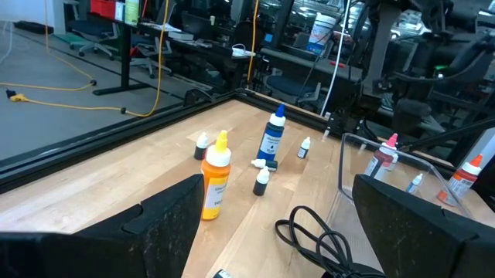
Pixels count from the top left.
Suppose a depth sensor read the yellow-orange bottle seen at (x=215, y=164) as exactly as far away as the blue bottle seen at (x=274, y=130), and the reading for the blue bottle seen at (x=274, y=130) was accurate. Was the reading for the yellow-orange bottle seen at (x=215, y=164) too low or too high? too high
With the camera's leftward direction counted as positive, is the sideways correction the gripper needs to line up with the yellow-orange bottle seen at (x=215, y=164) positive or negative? positive
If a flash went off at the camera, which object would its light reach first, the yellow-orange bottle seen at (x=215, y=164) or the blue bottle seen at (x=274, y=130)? the yellow-orange bottle
